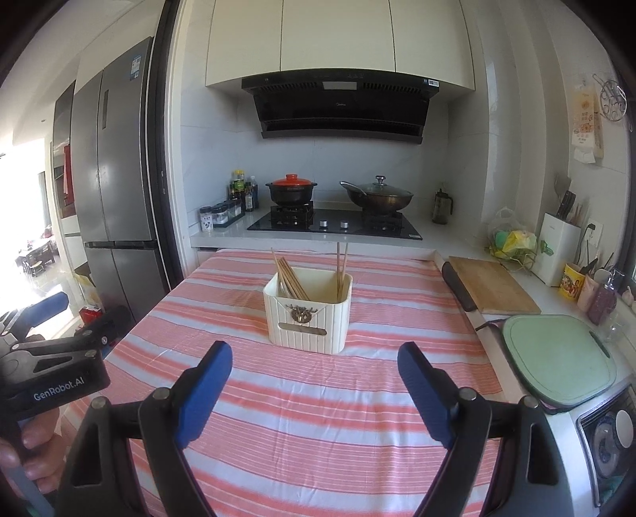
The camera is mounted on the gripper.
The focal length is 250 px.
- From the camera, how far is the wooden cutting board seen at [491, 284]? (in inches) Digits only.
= 22.0
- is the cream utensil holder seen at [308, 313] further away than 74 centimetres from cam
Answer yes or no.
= No
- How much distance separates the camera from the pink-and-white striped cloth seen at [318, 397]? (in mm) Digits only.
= 378
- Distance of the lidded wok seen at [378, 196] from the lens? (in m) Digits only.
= 0.957
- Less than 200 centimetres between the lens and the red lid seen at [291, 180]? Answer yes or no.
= Yes
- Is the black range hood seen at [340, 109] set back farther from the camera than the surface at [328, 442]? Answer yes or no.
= Yes
